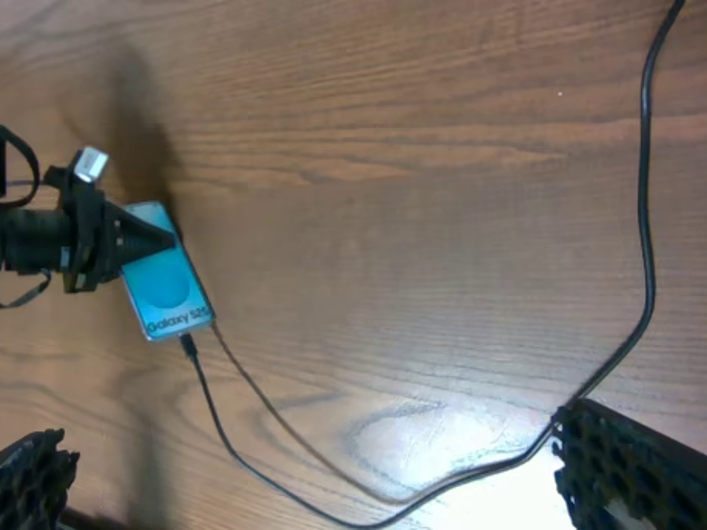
Give the horizontal offset in the image from the fingertips to the phone.
12 cm left.

If the end effector travels 30 cm straight along where it's pointed, does it stop short of the phone? Yes or no?
Yes.

